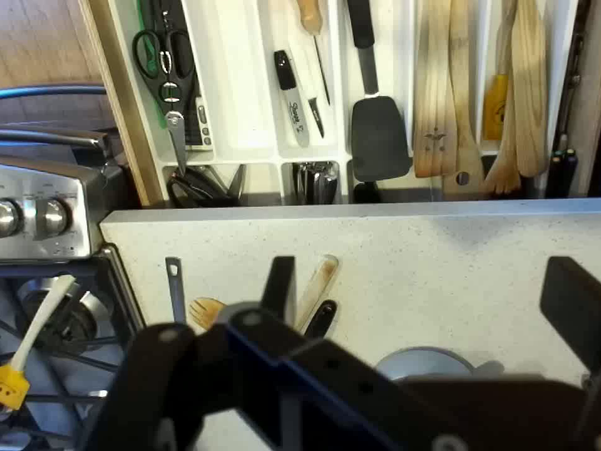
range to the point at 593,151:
55.3 cm
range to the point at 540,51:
53.4 cm
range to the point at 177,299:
68.2 cm
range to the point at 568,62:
54.9 cm
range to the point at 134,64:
63.6 cm
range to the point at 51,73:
146.1 cm
